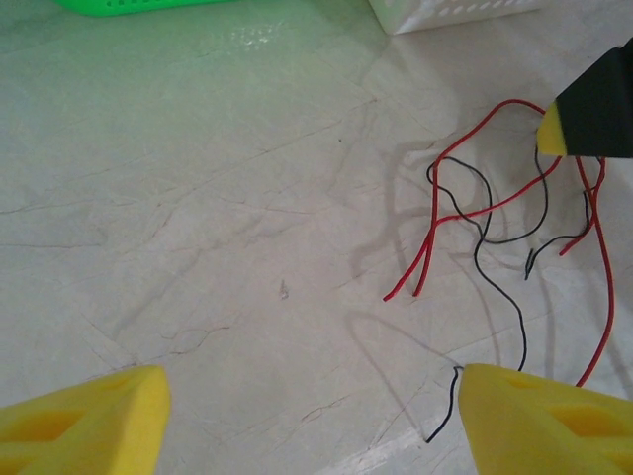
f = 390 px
By how much, and which way, is the white basket located at (399, 15) off to the side of the gripper?
6.6 cm to the right
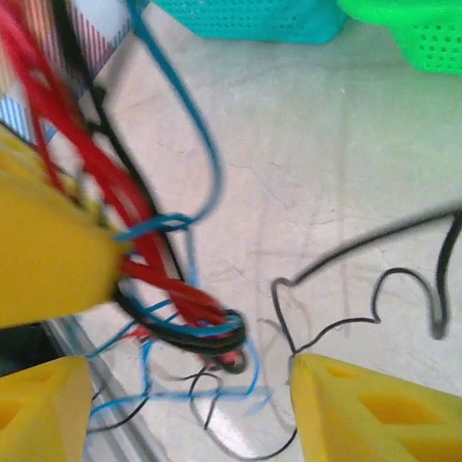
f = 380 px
By how much, and which way, is the green basket located at (445, 36) off to the side of the gripper?
16.3 cm to the right
